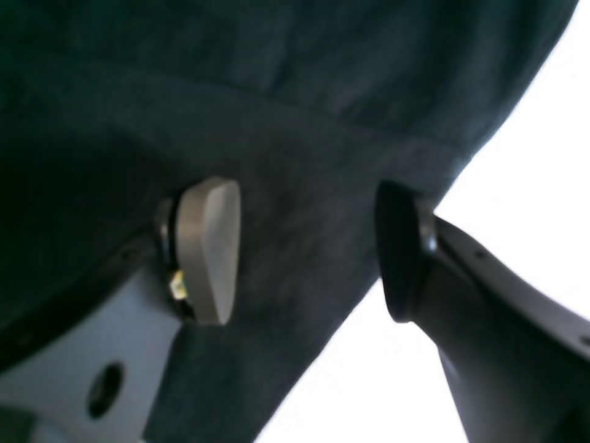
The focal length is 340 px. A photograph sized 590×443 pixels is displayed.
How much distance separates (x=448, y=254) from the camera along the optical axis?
0.245ft

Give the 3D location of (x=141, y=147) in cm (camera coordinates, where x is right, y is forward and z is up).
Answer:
(-7.1, 15.8, 3.4)

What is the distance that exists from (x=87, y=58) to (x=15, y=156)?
0.055m

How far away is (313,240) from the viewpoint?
0.532 feet

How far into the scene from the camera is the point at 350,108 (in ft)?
0.524

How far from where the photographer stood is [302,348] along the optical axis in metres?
0.163

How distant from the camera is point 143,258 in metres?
0.079

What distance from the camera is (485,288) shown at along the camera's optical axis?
6.4 cm

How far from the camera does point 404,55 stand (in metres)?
0.157

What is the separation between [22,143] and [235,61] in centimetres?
10.4

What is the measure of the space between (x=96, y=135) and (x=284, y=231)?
97 millimetres

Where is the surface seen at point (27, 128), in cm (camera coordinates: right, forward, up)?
(-12.2, 15.6, 4.3)

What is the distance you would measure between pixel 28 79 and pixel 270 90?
0.110 m

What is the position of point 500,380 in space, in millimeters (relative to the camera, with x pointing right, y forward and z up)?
(38, 61, -30)

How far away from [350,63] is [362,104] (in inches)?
0.76

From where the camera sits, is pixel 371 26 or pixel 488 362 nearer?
pixel 488 362

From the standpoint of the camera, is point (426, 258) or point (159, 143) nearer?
point (426, 258)

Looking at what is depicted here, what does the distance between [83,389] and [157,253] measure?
3.1 centimetres

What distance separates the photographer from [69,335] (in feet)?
0.187

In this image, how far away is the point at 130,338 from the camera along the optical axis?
73mm

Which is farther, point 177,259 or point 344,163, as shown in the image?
point 344,163
